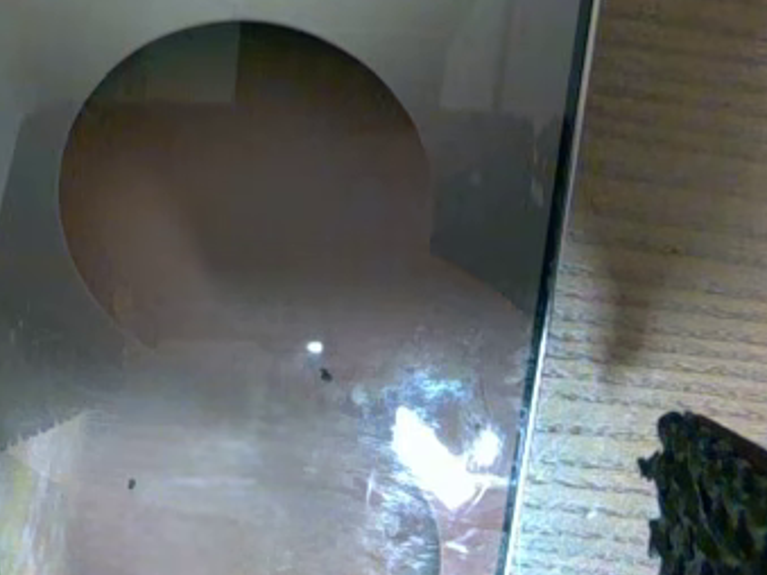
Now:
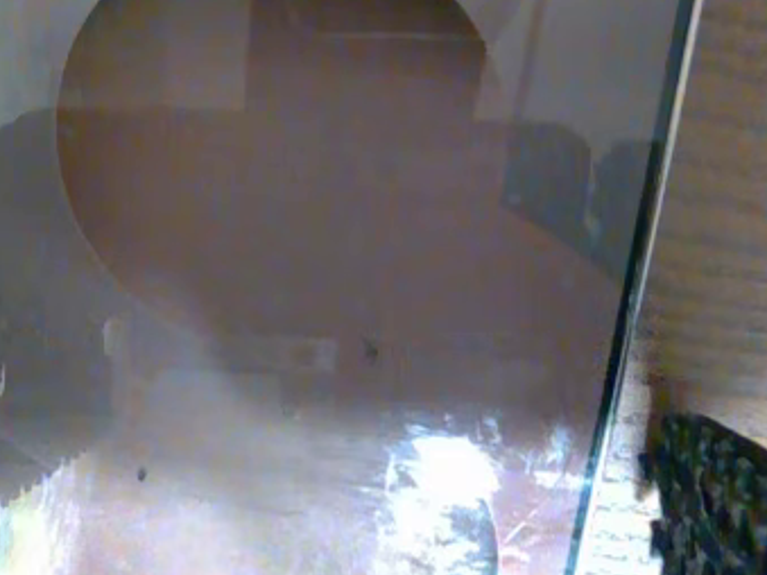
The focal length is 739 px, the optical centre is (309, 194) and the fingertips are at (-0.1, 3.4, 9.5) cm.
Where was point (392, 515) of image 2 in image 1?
[348, 514]
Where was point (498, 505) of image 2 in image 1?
[439, 504]
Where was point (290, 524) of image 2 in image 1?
[261, 523]
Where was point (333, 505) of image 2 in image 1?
[298, 507]
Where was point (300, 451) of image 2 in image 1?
[269, 461]
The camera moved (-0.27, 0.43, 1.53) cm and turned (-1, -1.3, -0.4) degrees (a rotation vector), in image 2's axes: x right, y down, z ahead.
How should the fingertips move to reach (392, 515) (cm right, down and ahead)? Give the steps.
Match in image 1: (348, 514)
Lens distortion: small
With the camera's turn undone = (348, 514) rotated by (1, 1.3, 0.4) degrees = (362, 500)
Disparity in x = 362 − 392 = -30 px
Pixels from centre = 362 − 309 = 53 px
Depth = (focal length × move right − pixels from centre × move ahead) ÷ disparity = (739 × (-0.27) − 53 × 1.53) ÷ (-30) = (-199.53 − 81.09) ÷ (-30) = -280.62 ÷ (-30) = 9.4 cm
Right of the camera = (x − centre x) × depth ÷ focal length = (392 − 309) × 9.4 ÷ 739 = 1.1 cm
Down from the camera = (y − centre y) × depth ÷ focal length = (515 − 194) × 9.4 ÷ 739 = 4.1 cm
From the fingertips = (right, down, depth) − fingertips = (1.1, 4.1, 9.4) − (-0.1, 3.4, 9.5) = (1.2, 0.7, -0.1) cm
Between the fingers? yes
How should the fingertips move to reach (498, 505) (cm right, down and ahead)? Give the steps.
Match in image 1: (439, 504)
Lens distortion: small
With the camera's turn undone = (439, 504) rotated by (1, 1.3, 0.4) degrees = (453, 491)
Disparity in x = 453 − 498 = -45 px
Pixels from centre = 453 − 309 = 144 px
Depth = (focal length × move right − pixels from centre × move ahead) ÷ disparity = (739 × (-0.27) − 144 × 1.53) ÷ (-45) = (-199.53 − 220.32) ÷ (-45) = -419.85 ÷ (-45) = 9.3 cm
Right of the camera = (x − centre x) × depth ÷ focal length = (498 − 309) × 9.3 ÷ 739 = 2.4 cm
Down from the camera = (y − centre y) × depth ÷ focal length = (505 − 194) × 9.3 ÷ 739 = 3.9 cm
From the fingertips = (right, down, depth) − fingertips = (2.4, 3.9, 9.3) − (-0.1, 3.4, 9.5) = (2.5, 0.5, -0.2) cm
Between the fingers? maybe
